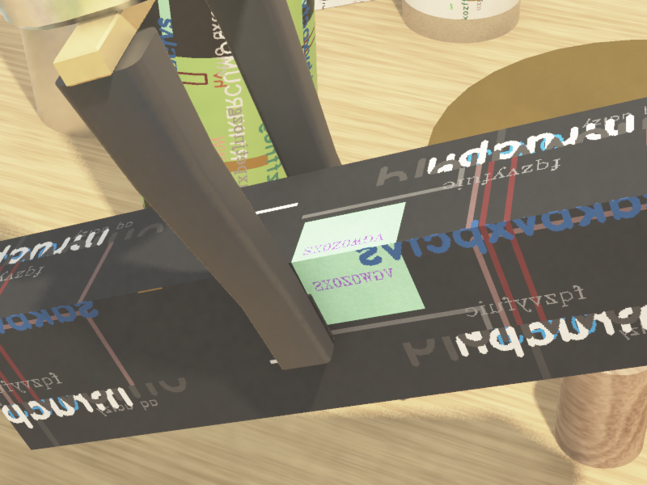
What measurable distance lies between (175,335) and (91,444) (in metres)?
0.162

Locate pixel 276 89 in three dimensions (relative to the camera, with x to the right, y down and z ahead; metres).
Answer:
(-0.012, -0.038, 0.293)

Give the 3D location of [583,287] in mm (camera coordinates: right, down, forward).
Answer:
(57, 10, 260)

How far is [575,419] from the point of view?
0.416 metres

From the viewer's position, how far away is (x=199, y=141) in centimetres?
23.4

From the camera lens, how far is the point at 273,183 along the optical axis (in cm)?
30.5

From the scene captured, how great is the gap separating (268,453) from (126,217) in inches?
5.71

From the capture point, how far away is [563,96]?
0.601 meters

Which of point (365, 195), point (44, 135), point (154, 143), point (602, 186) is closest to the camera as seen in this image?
point (154, 143)

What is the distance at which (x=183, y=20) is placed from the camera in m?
0.410

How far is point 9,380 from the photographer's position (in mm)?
319

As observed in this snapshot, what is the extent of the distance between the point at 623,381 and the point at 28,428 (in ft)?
0.641

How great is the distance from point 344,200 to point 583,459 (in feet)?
0.614

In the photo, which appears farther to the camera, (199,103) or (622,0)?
(622,0)

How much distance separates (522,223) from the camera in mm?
252

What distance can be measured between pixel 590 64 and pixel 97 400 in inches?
15.13

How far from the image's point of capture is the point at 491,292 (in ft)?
0.872

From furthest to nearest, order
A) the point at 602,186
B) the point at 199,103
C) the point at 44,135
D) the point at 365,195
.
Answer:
1. the point at 44,135
2. the point at 199,103
3. the point at 365,195
4. the point at 602,186

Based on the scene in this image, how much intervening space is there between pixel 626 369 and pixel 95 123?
234mm

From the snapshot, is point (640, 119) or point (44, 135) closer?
point (640, 119)

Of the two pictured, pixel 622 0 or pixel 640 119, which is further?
pixel 622 0

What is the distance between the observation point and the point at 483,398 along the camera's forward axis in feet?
1.485

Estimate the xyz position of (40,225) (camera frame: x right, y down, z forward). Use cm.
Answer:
(-13.2, -0.8, 54.9)
